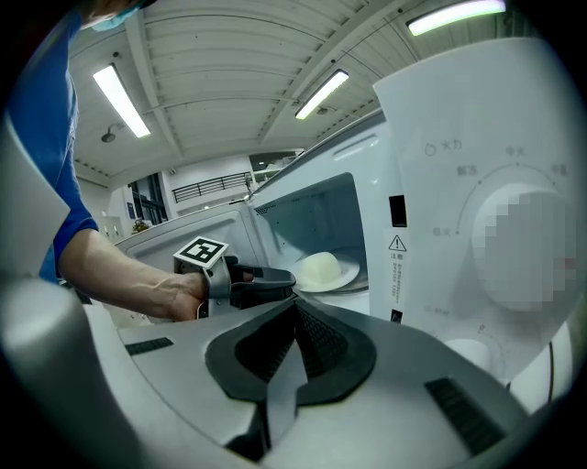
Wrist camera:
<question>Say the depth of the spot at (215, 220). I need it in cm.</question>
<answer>28.9 cm or so.</answer>
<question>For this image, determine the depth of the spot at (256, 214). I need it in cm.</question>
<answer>Roughly 33.5 cm.</answer>
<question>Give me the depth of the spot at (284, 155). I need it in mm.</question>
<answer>The depth is 3728 mm.</answer>
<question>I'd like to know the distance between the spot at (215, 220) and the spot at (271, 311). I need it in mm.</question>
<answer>Best guess: 278 mm.</answer>
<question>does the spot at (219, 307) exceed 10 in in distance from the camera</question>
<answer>no</answer>
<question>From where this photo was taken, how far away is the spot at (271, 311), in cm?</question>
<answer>The depth is 8.3 cm.</answer>
